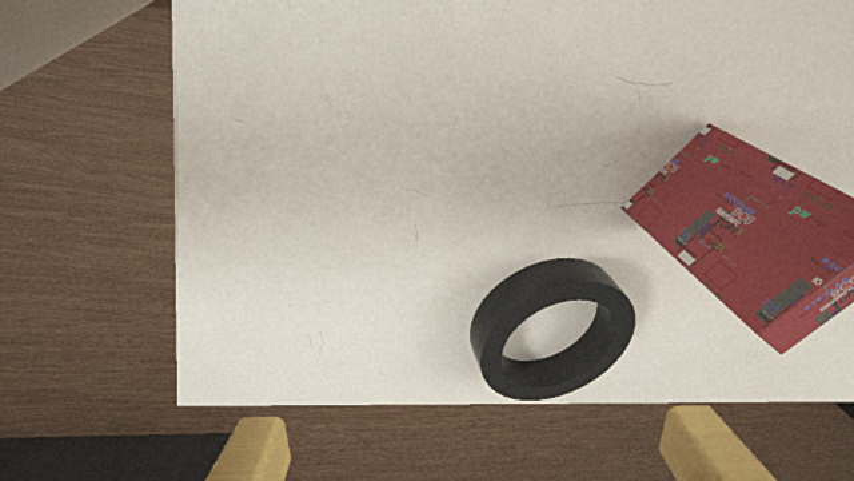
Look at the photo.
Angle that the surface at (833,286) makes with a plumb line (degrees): 89 deg
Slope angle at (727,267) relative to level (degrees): 90 deg
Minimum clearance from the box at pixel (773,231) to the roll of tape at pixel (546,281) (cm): 3.5 cm
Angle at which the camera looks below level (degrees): 54 deg
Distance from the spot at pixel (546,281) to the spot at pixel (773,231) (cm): 11.0 cm
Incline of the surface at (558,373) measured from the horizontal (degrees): 90 deg
